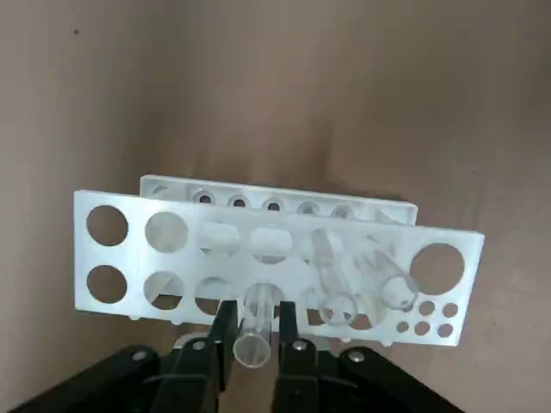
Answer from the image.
- The white perforated rack seen at 276,259 is how far from the surface at 293,22?
A) 1.7 inches
B) 7.0 inches
C) 4.4 inches
D) 2.8 inches
- B) 7.0 inches
- how far away is the surface at 454,363 from the surface at 143,366
A) 11.8 inches
B) 17.3 inches
- A) 11.8 inches
- How far away from the viewer does the surface at 293,22 sit?
A) 9.6 inches
B) 13.6 inches
C) 19.4 inches
- A) 9.6 inches
- Where along the depth axis is the white perforated rack seen at 276,259, counting from the camera?
A) 3.5 inches
B) 7.1 inches
C) 1.7 inches
D) 0.9 inches
- B) 7.1 inches
